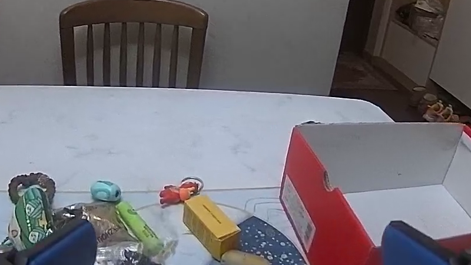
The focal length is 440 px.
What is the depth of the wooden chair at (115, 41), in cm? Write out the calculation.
Real size: about 44.2 cm
Edge pixels: (60, 40), (205, 44)
Apparent size = sqrt((205 - 60)^2 + (44 - 40)^2) = 145 px
Depth = focal length * real size / apparent size = 440 * 44.2 / 145 = 134.1 cm
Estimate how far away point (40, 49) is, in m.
1.34
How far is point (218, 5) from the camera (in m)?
1.44
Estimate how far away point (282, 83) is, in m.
1.65
